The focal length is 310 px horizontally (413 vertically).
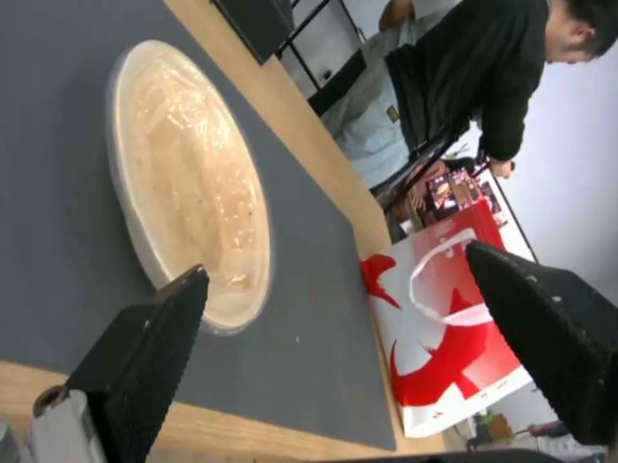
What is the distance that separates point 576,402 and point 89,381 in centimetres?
11.6

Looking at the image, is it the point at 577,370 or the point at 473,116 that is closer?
the point at 577,370

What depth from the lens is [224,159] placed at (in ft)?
1.070

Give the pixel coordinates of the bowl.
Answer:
(190, 186)

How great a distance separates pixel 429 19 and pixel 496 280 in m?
1.655

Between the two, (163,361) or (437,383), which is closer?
(163,361)

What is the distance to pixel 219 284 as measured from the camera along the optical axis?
269 mm

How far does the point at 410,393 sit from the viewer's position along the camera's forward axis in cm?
59.1

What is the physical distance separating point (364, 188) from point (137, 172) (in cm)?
89.6

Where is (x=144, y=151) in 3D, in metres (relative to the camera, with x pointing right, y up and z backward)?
(-0.143, 0.055, -0.269)

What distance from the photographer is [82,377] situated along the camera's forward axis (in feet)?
0.234

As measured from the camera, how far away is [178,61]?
11.72 inches

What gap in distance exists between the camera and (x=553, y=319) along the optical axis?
0.270ft

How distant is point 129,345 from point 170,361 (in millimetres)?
16

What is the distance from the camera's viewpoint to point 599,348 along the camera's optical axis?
71 mm

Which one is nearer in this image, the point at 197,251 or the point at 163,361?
the point at 163,361

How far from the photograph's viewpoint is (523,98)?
1116 mm

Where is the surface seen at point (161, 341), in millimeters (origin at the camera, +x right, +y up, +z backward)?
(-41, -22, -87)
